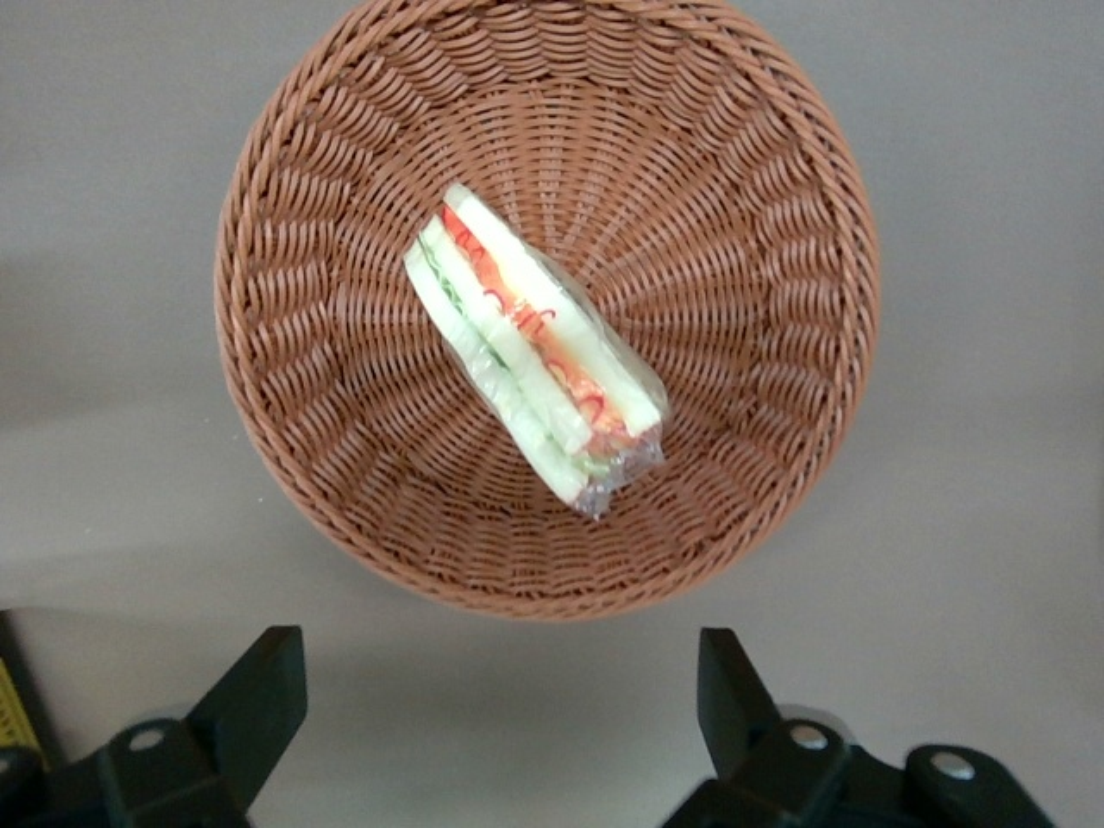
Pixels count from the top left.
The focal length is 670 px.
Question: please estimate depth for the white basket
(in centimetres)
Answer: Can't see any white basket

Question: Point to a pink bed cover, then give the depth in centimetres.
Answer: Not found

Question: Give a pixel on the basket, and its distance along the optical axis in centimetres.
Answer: column 777, row 226, 31.1 cm

